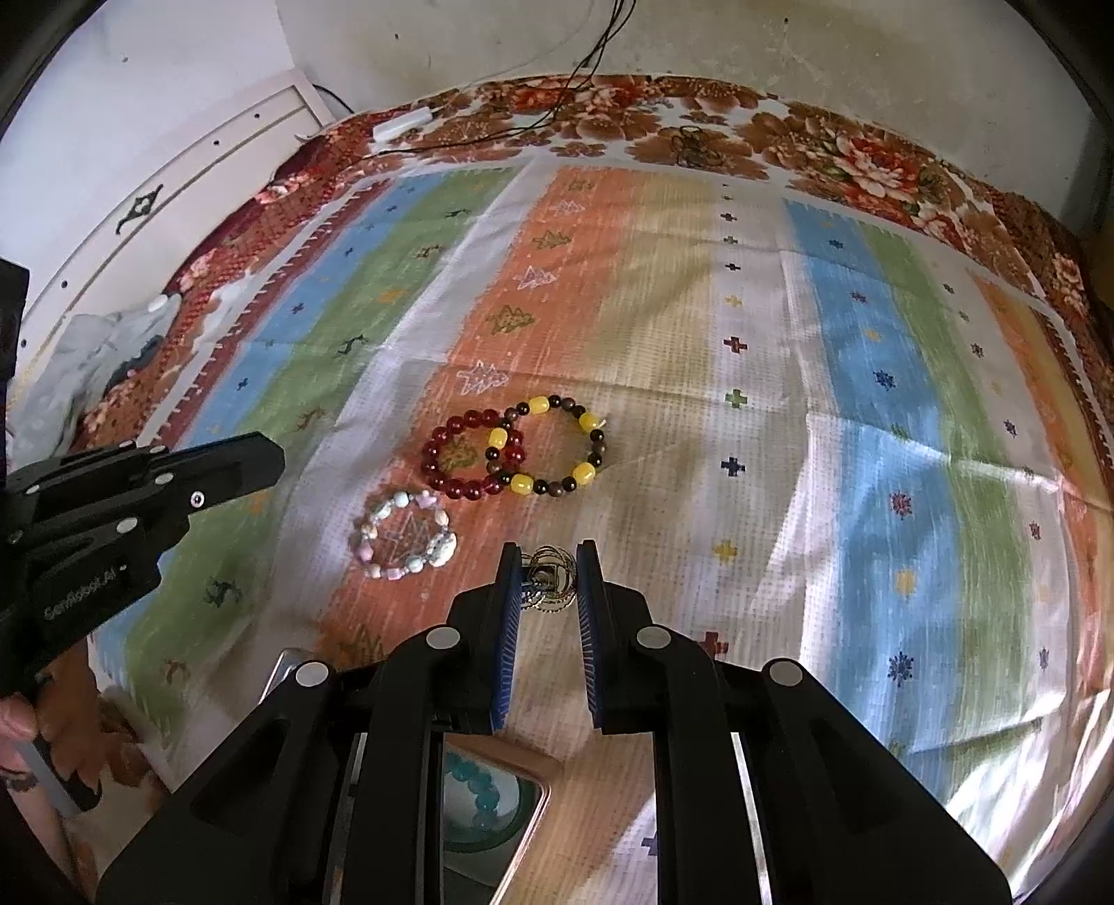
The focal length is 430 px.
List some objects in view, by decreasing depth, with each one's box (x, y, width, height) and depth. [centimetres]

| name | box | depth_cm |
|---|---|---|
| white plastic object | [372, 106, 61, 37] | 70.5 |
| red bead bracelet | [421, 409, 105, 92] | 28.2 |
| yellow black bead bracelet | [505, 394, 101, 103] | 26.5 |

